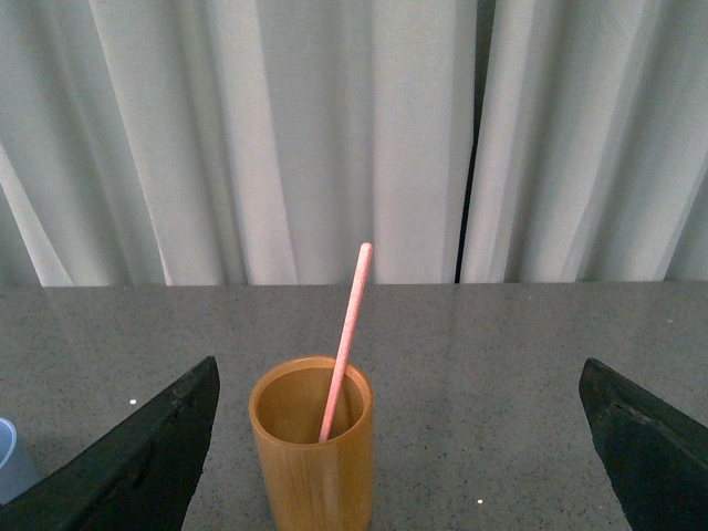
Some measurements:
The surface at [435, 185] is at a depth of 58.1 centimetres.
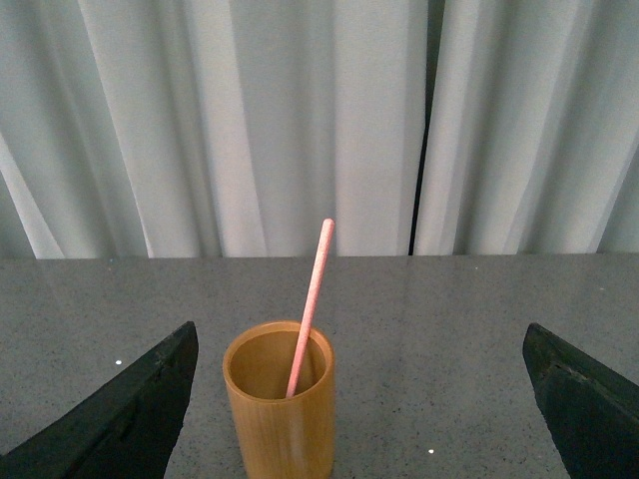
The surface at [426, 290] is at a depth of 58.2 centimetres.
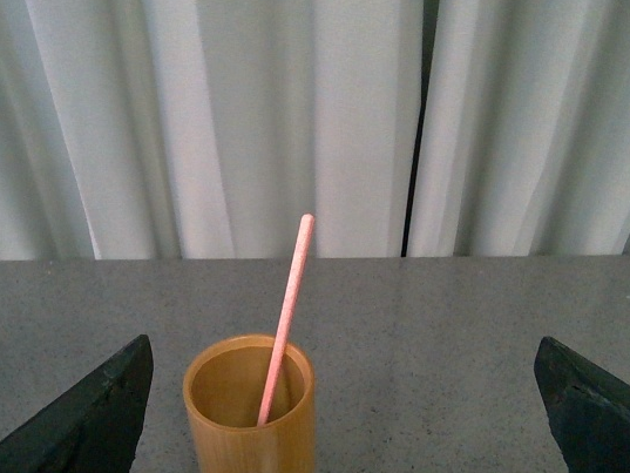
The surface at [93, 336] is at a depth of 51.8 centimetres.
